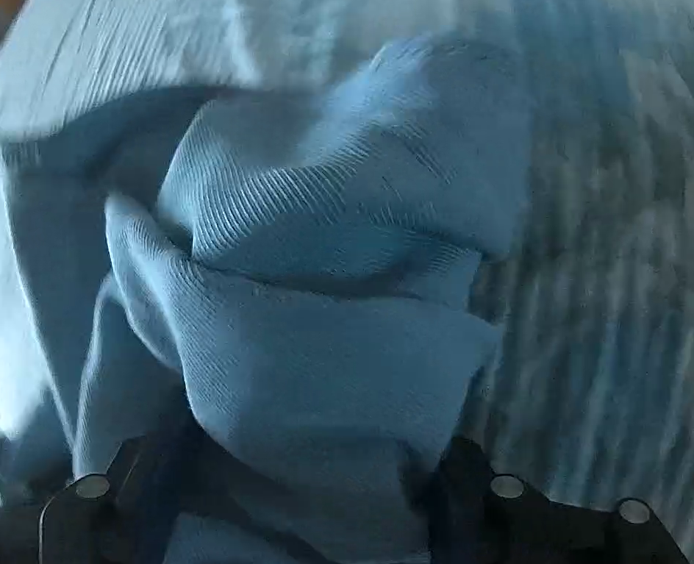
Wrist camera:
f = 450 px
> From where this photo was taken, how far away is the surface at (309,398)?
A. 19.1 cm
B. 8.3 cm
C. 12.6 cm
B
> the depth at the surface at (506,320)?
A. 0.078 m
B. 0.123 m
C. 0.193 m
B
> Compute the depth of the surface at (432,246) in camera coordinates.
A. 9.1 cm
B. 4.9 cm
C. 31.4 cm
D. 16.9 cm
A
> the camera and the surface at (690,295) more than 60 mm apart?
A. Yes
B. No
A
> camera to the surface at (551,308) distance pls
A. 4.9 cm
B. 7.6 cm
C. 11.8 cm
C
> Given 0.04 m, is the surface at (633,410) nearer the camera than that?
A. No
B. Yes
A
